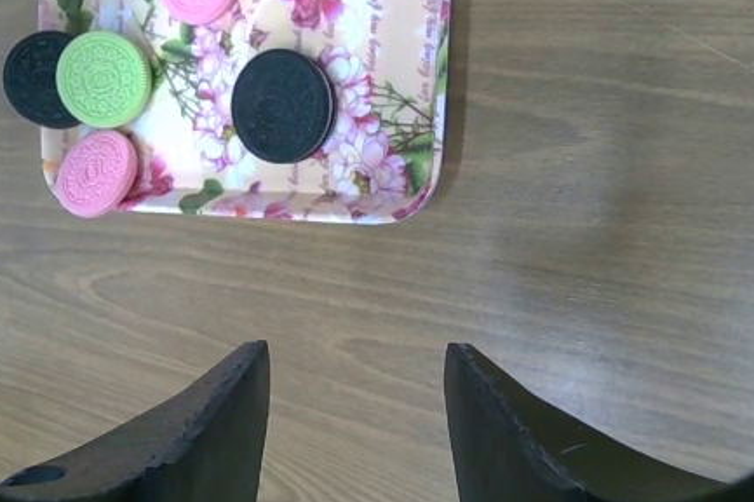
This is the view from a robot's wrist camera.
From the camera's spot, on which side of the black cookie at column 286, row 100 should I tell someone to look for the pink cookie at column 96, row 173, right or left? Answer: left
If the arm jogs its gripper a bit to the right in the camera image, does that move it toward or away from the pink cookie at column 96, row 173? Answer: away from
